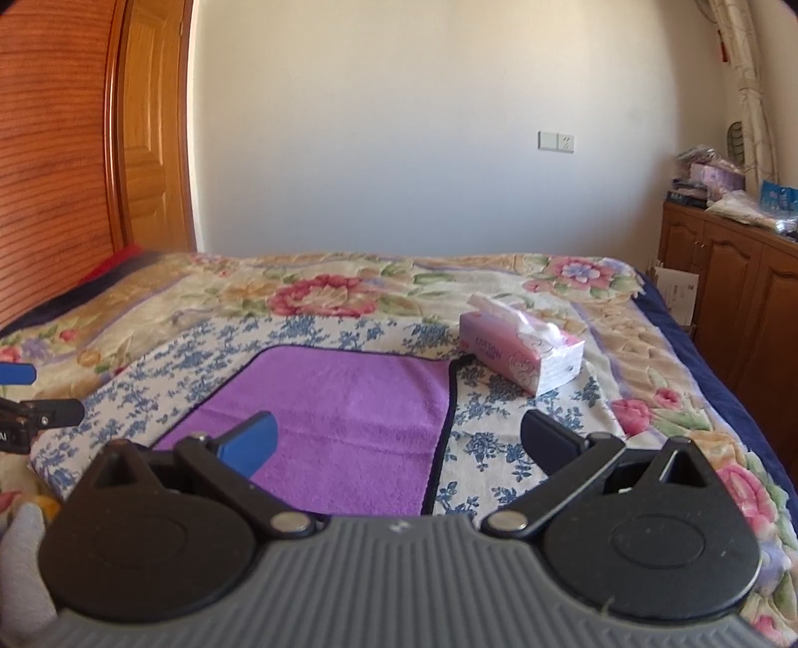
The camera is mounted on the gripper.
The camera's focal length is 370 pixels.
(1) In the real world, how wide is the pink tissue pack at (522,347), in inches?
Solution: 3.3 inches.
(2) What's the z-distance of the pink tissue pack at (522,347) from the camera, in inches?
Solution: 16.5 inches.
